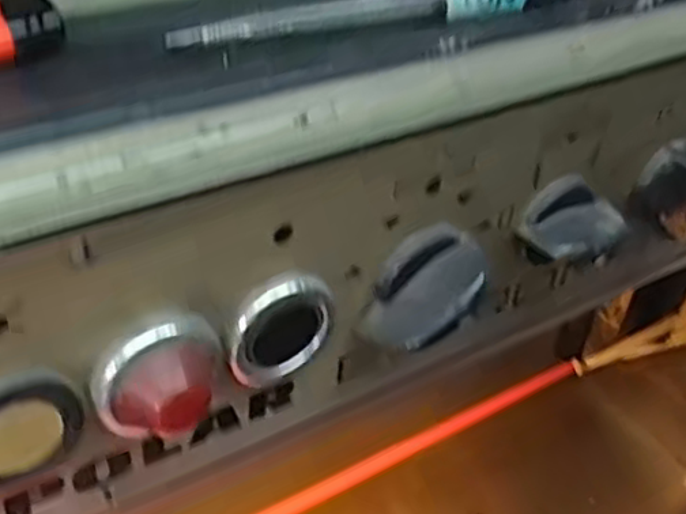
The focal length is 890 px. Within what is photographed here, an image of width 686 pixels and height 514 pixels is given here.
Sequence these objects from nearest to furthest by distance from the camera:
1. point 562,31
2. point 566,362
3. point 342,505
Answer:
point 562,31, point 342,505, point 566,362

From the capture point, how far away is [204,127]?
21.2 cm

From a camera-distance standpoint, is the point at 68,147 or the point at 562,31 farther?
the point at 562,31

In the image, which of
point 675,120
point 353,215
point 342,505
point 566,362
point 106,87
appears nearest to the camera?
point 106,87

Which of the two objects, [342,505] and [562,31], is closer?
[562,31]

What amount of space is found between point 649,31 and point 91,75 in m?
0.176

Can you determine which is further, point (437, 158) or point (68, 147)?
point (437, 158)

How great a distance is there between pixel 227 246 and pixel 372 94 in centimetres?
5.6

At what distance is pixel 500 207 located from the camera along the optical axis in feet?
0.953

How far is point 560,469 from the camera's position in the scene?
77.5cm

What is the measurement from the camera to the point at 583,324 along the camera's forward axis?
0.912m

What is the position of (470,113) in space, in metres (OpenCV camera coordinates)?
(0.037, -0.041, 0.254)

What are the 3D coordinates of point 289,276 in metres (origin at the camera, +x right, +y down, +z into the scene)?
(-0.015, 0.005, 0.245)

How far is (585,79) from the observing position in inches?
10.91

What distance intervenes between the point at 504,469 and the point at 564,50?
53.7cm

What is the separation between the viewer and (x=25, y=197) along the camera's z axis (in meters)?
0.189

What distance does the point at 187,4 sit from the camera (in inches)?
10.21

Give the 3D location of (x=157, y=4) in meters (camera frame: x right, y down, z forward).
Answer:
(-0.054, -0.074, 0.257)

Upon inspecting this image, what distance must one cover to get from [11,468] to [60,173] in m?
0.076

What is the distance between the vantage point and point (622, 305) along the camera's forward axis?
89.4 cm

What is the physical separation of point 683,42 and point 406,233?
12.1 cm

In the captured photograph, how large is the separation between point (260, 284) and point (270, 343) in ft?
0.065

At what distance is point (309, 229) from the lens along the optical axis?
242 mm
